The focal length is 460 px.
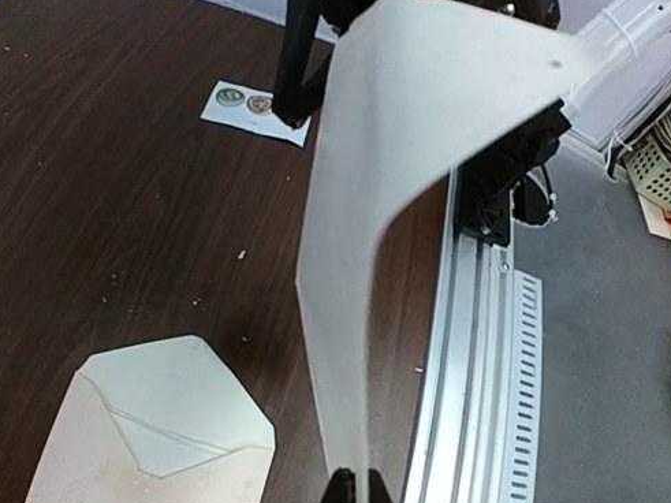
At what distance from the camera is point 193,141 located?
44.3 cm

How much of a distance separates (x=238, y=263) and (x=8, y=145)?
27.2 centimetres

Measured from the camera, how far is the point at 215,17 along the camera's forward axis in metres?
0.561

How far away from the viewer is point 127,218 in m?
0.380

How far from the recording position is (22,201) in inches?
13.97

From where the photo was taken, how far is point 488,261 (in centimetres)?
47.2

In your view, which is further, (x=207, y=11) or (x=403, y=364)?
(x=207, y=11)

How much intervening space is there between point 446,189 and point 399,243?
107 mm

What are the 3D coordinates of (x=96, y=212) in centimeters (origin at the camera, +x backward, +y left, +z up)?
(-37.3, 21.4, 3.4)

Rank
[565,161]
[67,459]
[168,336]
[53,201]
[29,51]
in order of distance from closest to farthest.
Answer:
[67,459] < [168,336] < [53,201] < [29,51] < [565,161]

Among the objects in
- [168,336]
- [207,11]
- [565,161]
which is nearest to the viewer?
[168,336]

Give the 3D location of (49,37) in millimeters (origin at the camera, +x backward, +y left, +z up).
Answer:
(-463, 363, 268)

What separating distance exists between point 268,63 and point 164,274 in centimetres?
31.0

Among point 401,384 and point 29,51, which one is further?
point 29,51

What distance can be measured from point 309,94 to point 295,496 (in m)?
0.276

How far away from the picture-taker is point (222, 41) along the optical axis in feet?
1.761

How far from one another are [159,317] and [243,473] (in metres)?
0.137

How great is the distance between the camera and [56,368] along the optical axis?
0.300 metres

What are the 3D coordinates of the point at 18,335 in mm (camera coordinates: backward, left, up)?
(-301, 251, -66)

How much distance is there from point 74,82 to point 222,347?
0.345 meters

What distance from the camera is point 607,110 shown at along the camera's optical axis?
626 mm

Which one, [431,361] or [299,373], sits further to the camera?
[431,361]

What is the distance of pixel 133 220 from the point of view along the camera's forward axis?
38.1 centimetres
